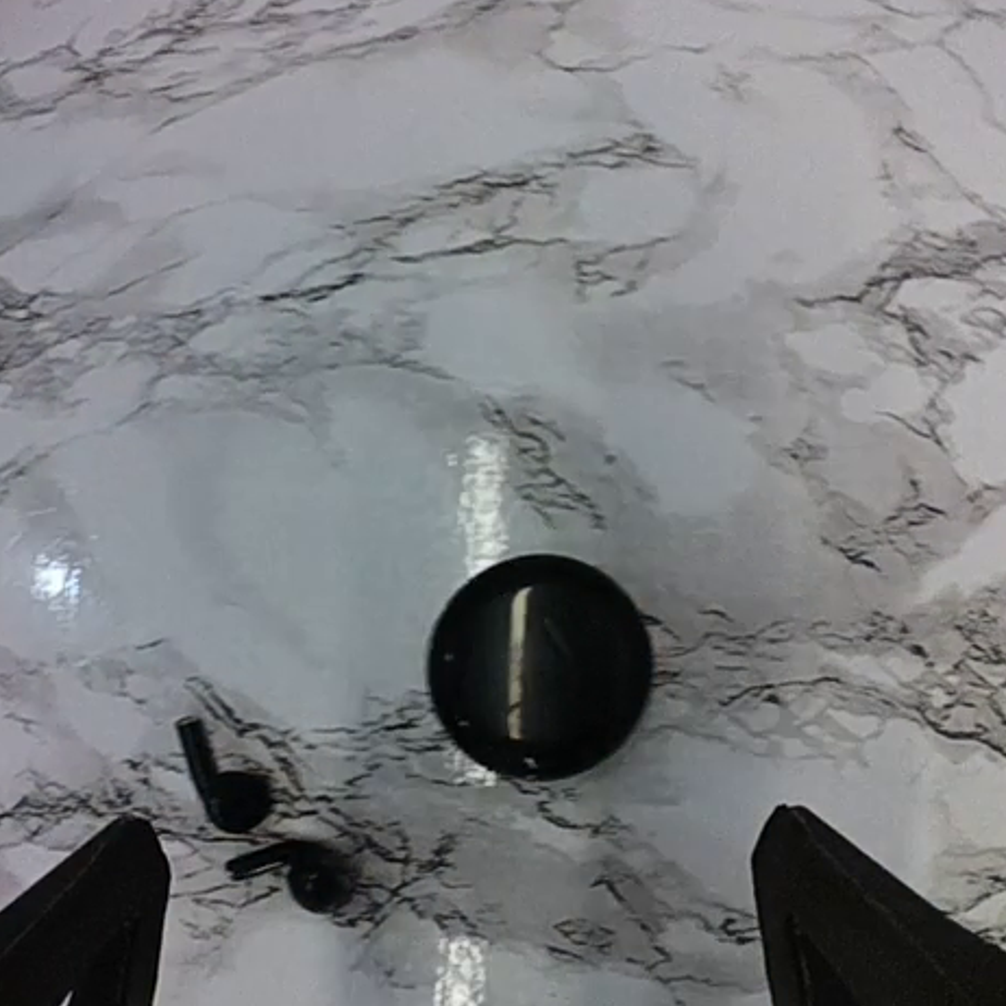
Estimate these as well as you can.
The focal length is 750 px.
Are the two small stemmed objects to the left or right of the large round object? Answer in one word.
Left

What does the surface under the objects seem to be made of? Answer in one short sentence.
It looks like glossy marble or a marble-patterned material.

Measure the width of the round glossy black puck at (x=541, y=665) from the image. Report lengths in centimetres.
4.8 cm

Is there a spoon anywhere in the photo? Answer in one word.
No

